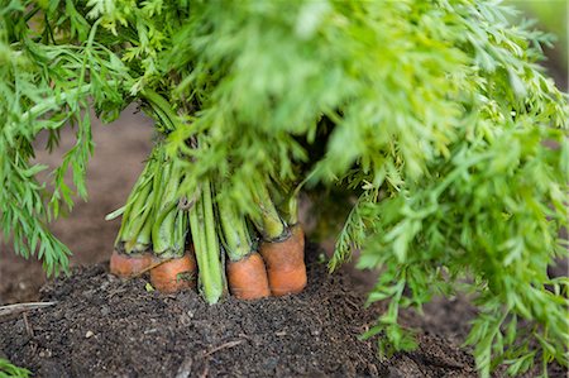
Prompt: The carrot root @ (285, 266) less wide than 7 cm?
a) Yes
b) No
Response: a)

